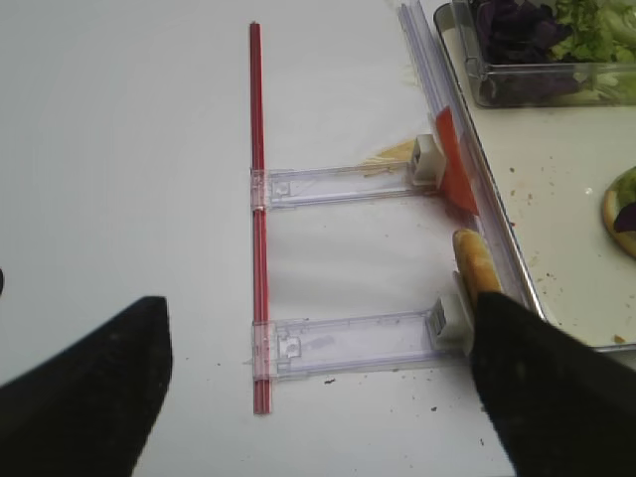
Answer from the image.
- end effector to the tomato slice located at column 455, row 169 axial: 0.25 meters
- the tomato slice located at column 455, row 169 lateral side: Right
